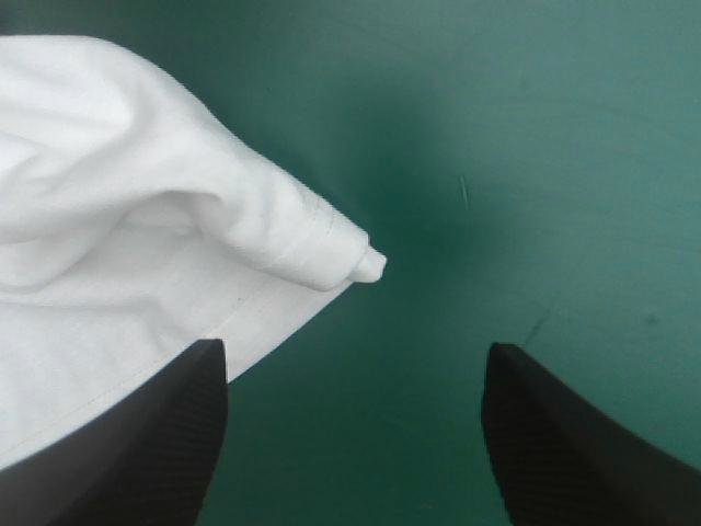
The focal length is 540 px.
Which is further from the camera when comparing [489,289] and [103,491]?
[489,289]

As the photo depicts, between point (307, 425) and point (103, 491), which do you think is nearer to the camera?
point (103, 491)

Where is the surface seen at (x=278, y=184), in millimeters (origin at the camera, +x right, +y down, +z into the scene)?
(-20, -15, 151)

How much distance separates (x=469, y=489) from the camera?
0.199m

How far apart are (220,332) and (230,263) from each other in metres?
0.025

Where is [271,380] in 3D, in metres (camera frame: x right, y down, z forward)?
(-0.028, 0.051, 0.194)

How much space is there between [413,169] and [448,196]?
0.048 feet

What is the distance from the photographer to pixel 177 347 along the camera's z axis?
186 millimetres

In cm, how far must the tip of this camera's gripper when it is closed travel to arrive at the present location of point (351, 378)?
7.2

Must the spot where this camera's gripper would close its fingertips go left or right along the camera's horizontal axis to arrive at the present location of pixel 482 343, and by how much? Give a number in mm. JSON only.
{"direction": "right", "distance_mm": 45}

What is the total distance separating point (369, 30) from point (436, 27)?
20 mm

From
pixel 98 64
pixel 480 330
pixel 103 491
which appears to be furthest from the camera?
pixel 480 330

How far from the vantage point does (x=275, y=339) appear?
0.187 m

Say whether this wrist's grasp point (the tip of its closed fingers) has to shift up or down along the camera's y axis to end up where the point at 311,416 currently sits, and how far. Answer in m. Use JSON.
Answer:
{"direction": "down", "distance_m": 0.033}

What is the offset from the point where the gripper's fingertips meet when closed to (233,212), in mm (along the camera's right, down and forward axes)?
(-32, -39, 22)

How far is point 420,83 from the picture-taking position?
0.170 metres

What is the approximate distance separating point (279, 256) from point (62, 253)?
7.4cm

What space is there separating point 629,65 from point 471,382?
0.114m

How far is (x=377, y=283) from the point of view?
184 mm

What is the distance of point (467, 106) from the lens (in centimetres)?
17.1

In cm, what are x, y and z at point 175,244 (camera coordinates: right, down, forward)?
(-5.7, 0.2, 18.0)

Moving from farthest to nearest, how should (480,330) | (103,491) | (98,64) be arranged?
(480,330)
(98,64)
(103,491)

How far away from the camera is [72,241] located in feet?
0.560

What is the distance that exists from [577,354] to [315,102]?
12.2 cm

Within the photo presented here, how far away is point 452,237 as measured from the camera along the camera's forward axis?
0.589 feet

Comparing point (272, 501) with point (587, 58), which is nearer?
point (587, 58)

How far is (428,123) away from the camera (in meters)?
0.172
